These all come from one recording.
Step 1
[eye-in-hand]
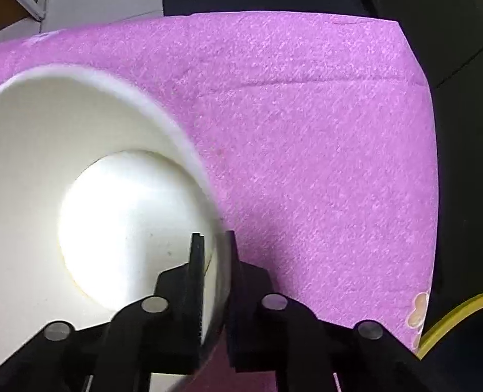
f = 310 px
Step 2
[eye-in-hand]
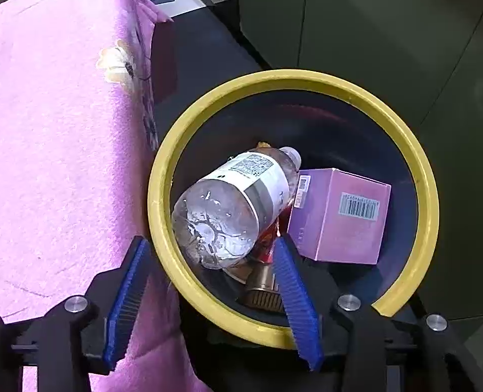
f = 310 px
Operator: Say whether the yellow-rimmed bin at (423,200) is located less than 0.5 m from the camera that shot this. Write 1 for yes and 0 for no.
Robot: 1
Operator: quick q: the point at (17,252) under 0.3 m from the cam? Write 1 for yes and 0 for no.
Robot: 1
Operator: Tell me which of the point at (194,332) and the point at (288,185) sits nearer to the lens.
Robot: The point at (288,185)
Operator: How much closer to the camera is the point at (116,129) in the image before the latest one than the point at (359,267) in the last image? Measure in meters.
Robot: 0.141 m
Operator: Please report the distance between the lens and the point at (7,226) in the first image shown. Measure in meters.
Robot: 0.134 m
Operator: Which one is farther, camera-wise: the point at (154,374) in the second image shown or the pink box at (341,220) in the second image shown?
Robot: The pink box at (341,220) in the second image shown
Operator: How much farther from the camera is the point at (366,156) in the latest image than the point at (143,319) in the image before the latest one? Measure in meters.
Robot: 0.223 m
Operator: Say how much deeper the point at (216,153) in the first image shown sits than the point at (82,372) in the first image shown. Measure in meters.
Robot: 0.118 m
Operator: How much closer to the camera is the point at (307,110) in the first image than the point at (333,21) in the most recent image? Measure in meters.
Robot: 0.419 m
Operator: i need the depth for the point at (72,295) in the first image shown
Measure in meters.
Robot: 0.160 m
